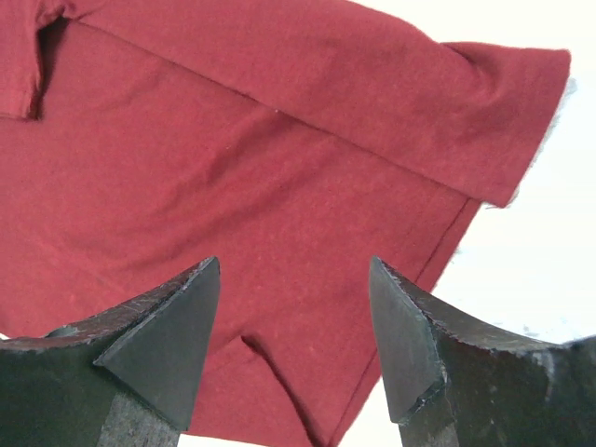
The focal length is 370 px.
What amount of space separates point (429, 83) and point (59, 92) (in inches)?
11.80

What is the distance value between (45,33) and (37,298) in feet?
0.78

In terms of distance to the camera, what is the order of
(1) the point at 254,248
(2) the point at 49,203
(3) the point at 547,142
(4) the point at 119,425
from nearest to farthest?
(4) the point at 119,425 → (3) the point at 547,142 → (1) the point at 254,248 → (2) the point at 49,203

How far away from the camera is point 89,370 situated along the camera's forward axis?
0.204 feet

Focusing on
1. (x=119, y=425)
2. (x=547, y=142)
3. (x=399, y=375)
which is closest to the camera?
(x=119, y=425)

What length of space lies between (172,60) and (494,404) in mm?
289

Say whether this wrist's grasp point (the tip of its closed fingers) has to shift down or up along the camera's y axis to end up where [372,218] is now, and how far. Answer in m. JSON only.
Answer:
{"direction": "up", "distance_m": 0.021}

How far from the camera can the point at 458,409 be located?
0.206 feet

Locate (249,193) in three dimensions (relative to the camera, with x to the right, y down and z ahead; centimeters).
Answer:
(-4.0, -2.0, 26.0)

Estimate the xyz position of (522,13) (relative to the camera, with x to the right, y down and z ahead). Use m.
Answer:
(0.121, -0.116, 0.202)

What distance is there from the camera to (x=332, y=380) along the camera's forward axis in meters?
0.25

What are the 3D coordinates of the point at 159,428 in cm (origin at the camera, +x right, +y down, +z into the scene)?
(-3.7, 5.2, 9.1)

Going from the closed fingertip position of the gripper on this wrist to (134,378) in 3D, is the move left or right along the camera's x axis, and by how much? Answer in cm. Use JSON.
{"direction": "left", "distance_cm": 3.1}

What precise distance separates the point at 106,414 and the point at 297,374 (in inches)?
8.15

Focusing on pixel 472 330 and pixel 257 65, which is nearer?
pixel 472 330

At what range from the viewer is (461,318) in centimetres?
8.7

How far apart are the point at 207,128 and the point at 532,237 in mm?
224

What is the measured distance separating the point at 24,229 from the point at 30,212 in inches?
0.73

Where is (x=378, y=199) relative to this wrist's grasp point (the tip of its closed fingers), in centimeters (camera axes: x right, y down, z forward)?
(5.2, -3.2, 8.3)

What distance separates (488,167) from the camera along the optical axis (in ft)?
0.67

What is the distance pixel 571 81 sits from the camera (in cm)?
19.8

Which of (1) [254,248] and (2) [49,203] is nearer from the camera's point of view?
(1) [254,248]

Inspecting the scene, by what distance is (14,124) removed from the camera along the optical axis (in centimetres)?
32.9

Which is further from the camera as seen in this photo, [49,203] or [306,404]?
[49,203]

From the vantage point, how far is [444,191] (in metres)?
0.22

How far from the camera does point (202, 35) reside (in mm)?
260

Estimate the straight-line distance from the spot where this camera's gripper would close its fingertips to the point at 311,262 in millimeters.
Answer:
102
